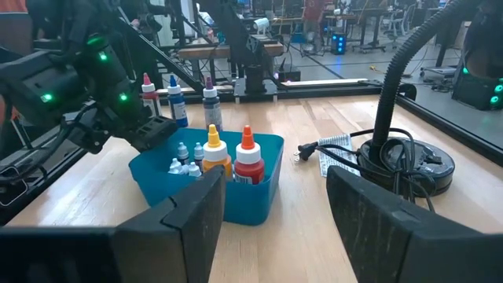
Question: How far forward of the tool tip is the red-capped bottle @ [248, 164], along the tool axis?
Answer: About 150 millimetres.

Question: how far the orange-capped bottle @ [217, 157] from gripper fingers
Answer: 179 millimetres.

Question: what's the side-to-side gap from the fingers to the red-capped bottle @ [248, 164]
Answer: Probably 16 millimetres left.

